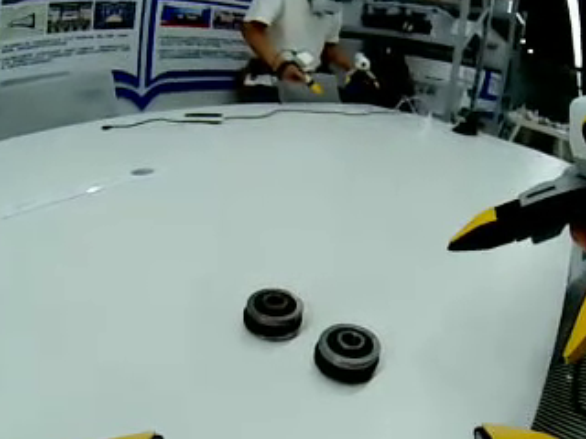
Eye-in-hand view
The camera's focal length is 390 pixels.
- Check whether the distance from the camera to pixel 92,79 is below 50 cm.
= No
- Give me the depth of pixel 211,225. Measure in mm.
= 439
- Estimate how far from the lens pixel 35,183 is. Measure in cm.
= 53.2
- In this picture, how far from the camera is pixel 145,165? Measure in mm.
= 635
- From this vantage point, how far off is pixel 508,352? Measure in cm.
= 27.0
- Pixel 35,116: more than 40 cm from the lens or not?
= Yes
